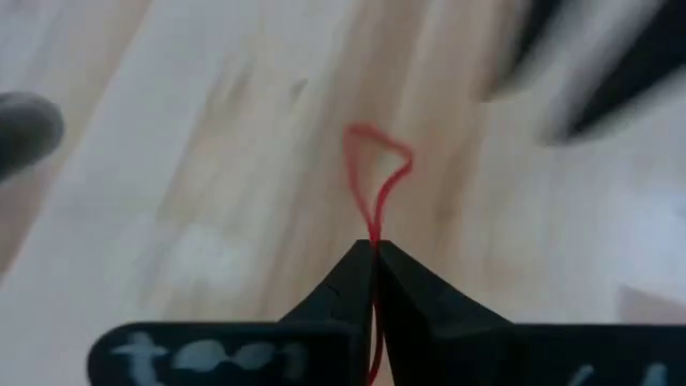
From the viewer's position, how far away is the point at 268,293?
146 mm

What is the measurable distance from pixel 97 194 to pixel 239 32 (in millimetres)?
98

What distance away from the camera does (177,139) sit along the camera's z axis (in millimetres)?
154

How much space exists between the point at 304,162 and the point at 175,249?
66 mm

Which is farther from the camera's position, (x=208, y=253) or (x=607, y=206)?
(x=607, y=206)

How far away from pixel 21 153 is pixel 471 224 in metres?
0.198

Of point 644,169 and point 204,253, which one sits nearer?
point 204,253

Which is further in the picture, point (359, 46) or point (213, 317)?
point (359, 46)

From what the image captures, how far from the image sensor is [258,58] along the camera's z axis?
0.167m

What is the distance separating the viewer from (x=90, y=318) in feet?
0.442

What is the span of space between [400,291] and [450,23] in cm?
16.6

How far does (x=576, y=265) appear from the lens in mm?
168

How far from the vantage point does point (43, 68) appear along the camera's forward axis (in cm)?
15.2

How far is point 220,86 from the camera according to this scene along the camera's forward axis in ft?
0.530

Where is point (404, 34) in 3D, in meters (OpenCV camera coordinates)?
(0.031, -0.085, 0.181)

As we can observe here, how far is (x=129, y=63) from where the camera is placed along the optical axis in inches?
6.21

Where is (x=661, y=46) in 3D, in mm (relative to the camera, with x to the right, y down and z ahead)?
(69, -33, 75)

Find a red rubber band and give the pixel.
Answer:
[377,183]
